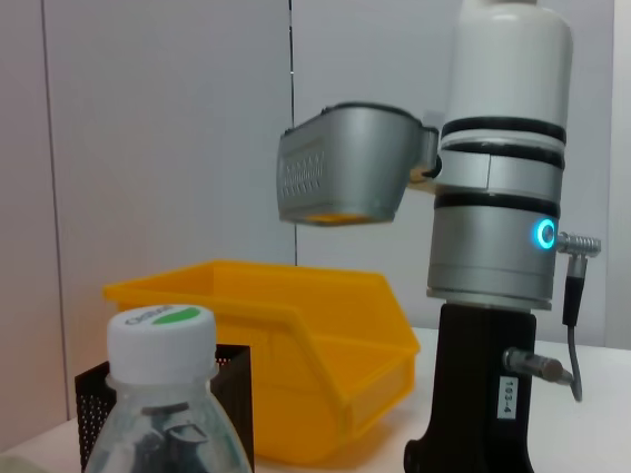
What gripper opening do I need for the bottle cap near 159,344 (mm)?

32 millimeters.

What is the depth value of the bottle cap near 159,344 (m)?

0.204 meters.

